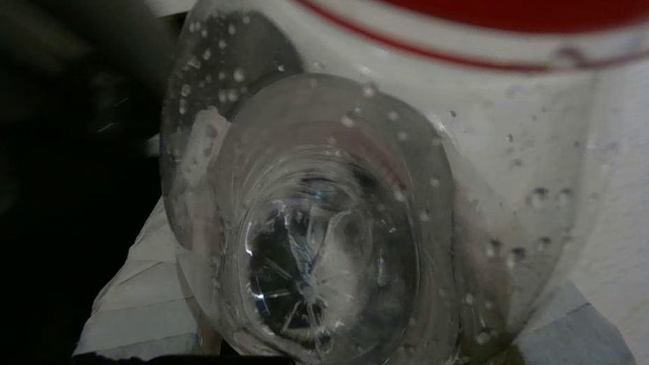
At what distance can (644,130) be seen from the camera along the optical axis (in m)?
0.286

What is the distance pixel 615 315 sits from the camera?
0.262 meters

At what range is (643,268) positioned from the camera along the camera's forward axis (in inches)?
10.52

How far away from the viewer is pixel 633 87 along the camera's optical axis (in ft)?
0.957

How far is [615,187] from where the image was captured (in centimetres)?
27.9

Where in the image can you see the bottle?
(340, 227)

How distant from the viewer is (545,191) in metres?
0.246

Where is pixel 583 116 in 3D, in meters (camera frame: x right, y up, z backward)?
(0.146, 0.037, -0.263)

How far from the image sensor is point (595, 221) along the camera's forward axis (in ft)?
0.892

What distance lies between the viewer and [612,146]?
0.282 metres
